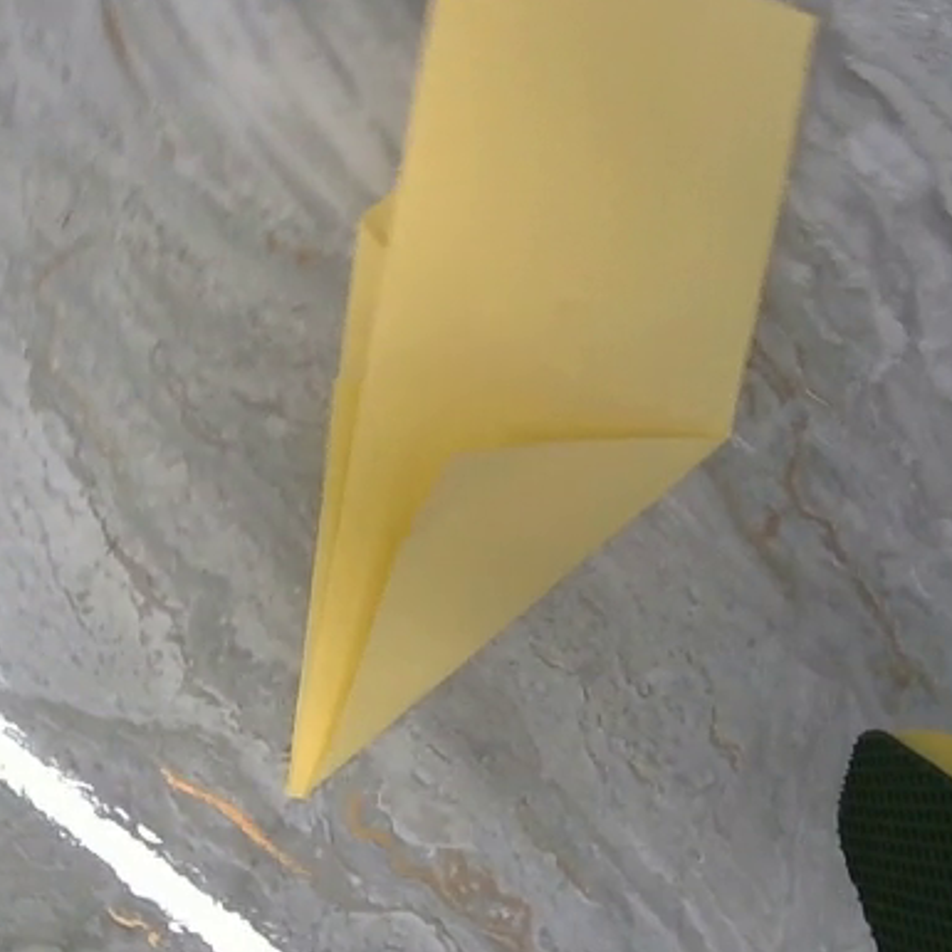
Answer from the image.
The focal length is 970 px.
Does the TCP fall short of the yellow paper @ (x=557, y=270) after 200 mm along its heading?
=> no
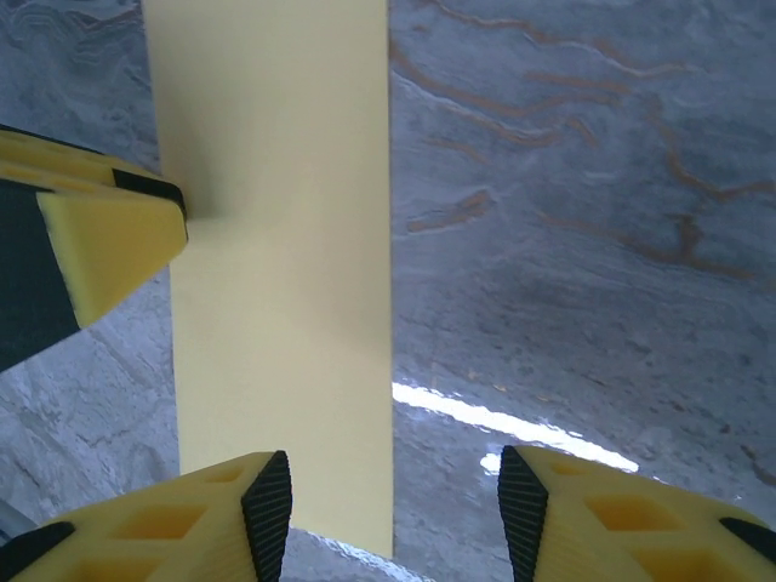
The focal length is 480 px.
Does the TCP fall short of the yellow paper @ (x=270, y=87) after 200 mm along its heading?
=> no
